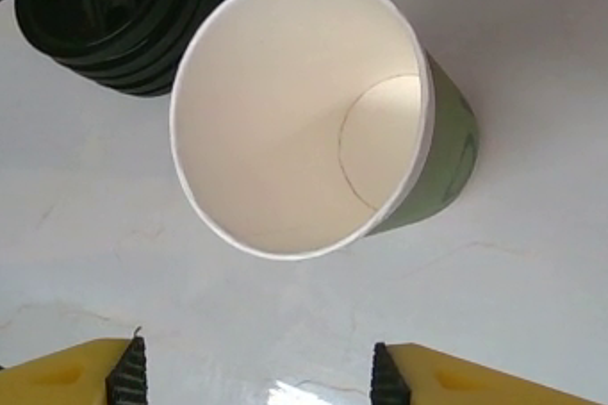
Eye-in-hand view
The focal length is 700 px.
- does the gripper's pointing line pass within 1.2 inches of the lidless olive-green cup located at 298,115
- No.
- How far ahead of your fingertips is the lidless olive-green cup located at 298,115, counting only the way the gripper faces?
- It's 7.5 inches.
